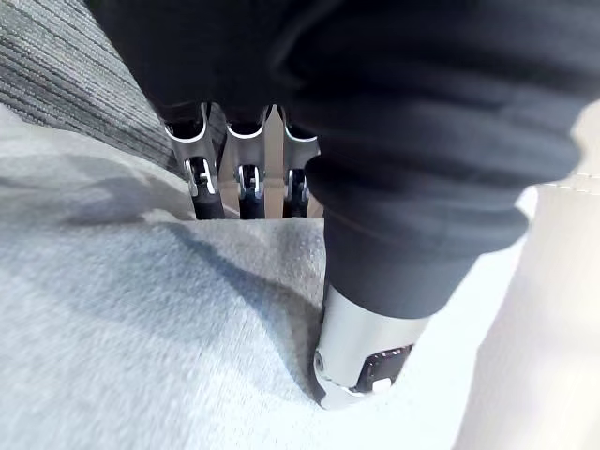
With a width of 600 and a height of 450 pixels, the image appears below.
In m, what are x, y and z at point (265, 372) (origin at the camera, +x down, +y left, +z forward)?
(0.040, 0.012, 0.082)

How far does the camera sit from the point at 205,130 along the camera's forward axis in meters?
0.123

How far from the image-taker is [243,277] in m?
0.091

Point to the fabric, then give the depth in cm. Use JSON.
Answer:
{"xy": [112, 328], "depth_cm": 7.4}

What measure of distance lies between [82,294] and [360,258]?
0.249ft

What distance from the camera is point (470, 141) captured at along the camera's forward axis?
51mm

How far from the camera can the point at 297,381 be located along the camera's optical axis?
0.088 m

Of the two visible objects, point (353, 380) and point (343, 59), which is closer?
point (343, 59)

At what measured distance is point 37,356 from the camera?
0.063m

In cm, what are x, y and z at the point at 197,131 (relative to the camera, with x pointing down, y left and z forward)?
(-4.3, 4.7, 11.9)

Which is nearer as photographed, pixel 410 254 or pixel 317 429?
pixel 410 254

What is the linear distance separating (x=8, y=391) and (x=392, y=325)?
0.079 m

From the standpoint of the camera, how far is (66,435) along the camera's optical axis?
6.1 centimetres

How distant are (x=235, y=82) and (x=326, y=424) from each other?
100 millimetres

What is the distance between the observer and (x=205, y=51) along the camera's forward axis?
63 mm

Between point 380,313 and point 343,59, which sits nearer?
point 343,59

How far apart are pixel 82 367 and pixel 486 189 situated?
9.9cm

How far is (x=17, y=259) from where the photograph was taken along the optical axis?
0.073 meters
